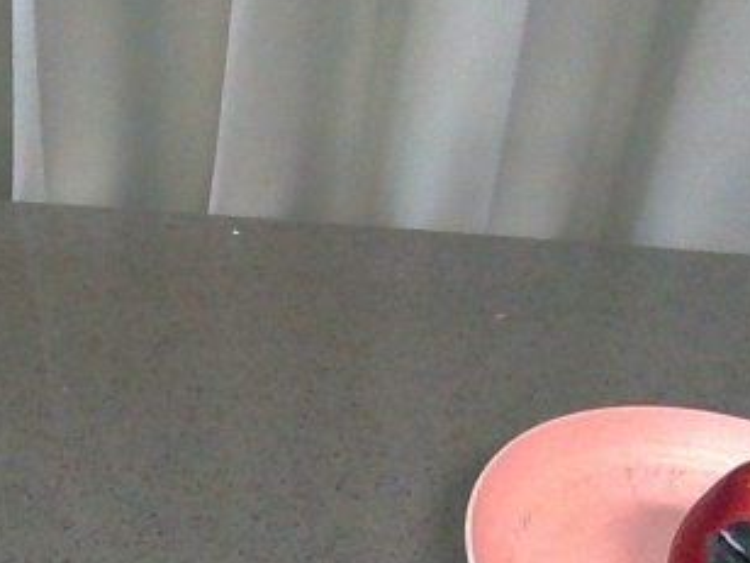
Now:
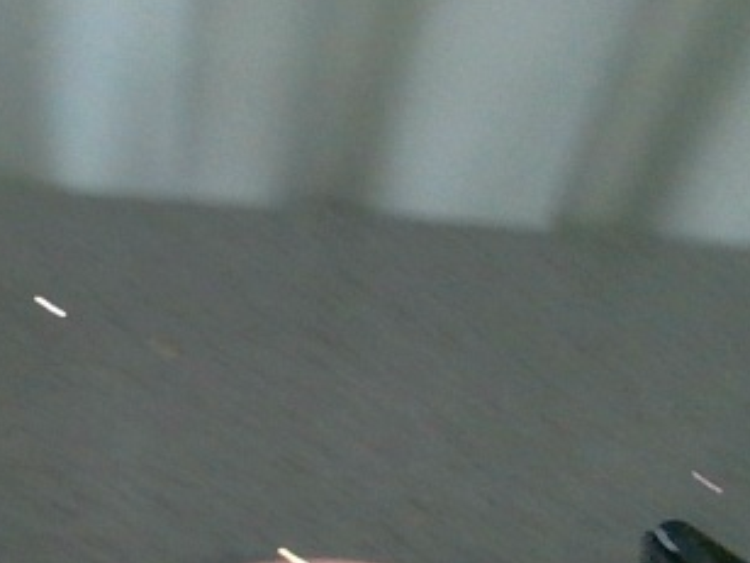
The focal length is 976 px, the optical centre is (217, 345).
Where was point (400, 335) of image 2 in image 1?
[673, 314]
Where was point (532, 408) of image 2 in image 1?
out of view
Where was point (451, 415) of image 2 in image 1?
[722, 359]
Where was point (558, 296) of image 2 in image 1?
out of view
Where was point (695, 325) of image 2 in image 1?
out of view
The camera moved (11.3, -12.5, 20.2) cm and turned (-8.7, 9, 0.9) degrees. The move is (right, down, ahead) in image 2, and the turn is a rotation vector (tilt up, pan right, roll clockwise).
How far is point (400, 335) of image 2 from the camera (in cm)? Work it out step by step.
In image 1: (673, 314)
Lens distortion: small
With the camera's turn undone = (673, 314) rotated by (8.7, -9, -0.9) degrees = (502, 164)
Shift in y = 164 - 335 = -171 px
Pixels from centre = 164 - 345 = -181 px
Depth = (focal length × move down - pixels from centre × move ahead) / shift = (976 × (-12.5) - (-181) × 20.2) / (-171) = (-12200 - (-3656.2)) / (-171) = -8543.8 / (-171) = 50.0 cm
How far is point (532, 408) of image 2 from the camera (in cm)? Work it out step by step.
In image 1: out of view, so can't triangulate
Estimated depth ≈ 46.5 cm
